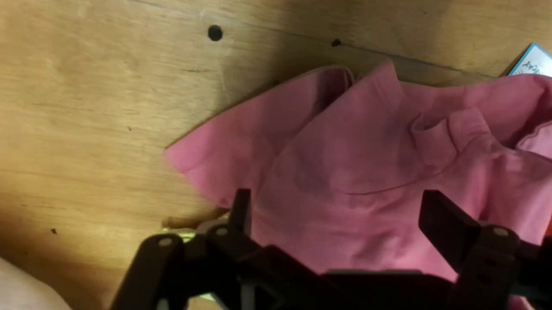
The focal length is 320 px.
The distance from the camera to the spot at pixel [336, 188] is 19.9 cm.
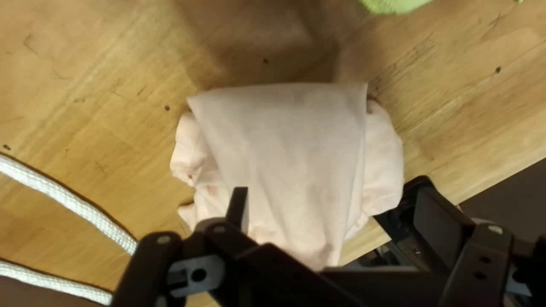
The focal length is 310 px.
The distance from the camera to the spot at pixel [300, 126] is 21.0 cm.
